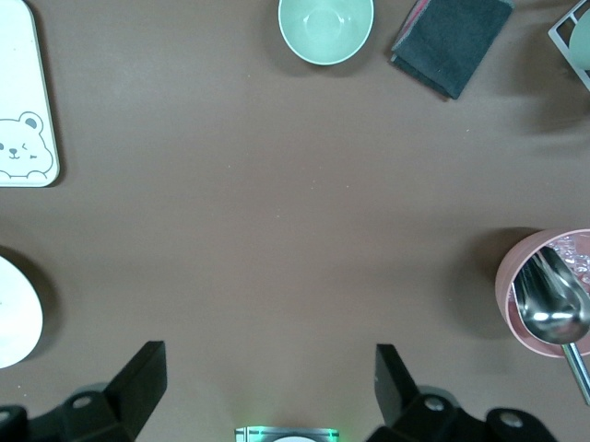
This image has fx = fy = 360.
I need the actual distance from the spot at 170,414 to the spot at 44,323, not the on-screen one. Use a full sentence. The spot at 44,323 lies at a distance from the spot at 170,414 of about 0.278 m.
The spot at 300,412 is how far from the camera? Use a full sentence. In camera coordinates, the spot at 300,412 has a depth of 0.658 m.
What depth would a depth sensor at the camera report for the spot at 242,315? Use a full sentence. The camera is separated from the spot at 242,315 by 0.609 m.
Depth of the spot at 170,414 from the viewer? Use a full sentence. The distance between the lens and the spot at 170,414 is 0.664 m.
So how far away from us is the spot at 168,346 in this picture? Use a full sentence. Along the camera's viewing axis, the spot at 168,346 is 0.627 m out.
